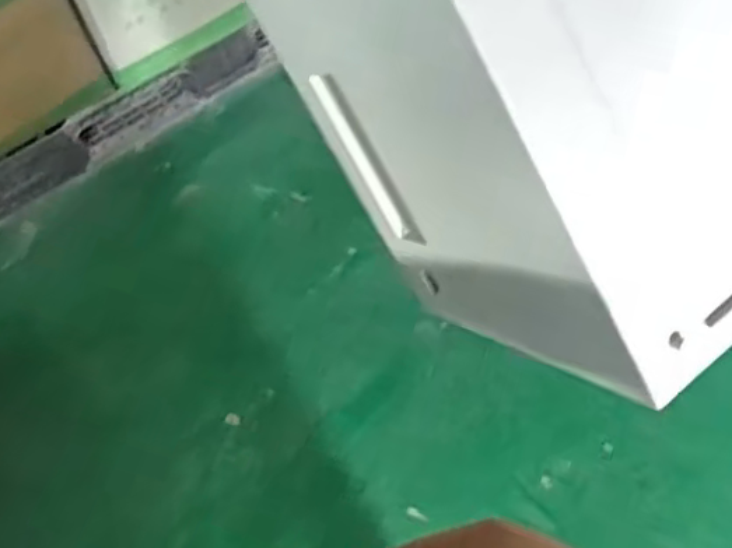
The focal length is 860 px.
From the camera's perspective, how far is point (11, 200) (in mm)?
1770

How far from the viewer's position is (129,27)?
5.547 feet

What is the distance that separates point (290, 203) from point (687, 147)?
1.256m

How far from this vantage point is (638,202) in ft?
1.544

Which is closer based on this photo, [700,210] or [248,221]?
[700,210]

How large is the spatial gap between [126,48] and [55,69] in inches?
5.70

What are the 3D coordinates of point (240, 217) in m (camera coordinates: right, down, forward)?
(-0.247, -0.116, 1.714)

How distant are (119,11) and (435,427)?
993 mm

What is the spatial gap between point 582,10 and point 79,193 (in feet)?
5.056

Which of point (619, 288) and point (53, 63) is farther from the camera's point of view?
point (53, 63)

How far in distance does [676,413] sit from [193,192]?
100.9 cm

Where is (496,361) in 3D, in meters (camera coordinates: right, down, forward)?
(0.226, 0.147, 1.496)

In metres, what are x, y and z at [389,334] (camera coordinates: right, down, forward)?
(0.045, 0.105, 1.559)

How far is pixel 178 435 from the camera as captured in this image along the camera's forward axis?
5.156 ft

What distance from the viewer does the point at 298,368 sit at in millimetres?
1540

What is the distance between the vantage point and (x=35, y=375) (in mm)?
1690

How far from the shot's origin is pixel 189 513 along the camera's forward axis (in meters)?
1.467

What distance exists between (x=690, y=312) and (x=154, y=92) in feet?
5.021

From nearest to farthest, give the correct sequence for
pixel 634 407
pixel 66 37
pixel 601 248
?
pixel 601 248 < pixel 634 407 < pixel 66 37

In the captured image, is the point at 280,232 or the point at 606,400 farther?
the point at 280,232

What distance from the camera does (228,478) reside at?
148.5 centimetres

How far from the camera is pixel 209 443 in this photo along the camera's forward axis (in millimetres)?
1525

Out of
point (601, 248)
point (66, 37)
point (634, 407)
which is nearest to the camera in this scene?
point (601, 248)
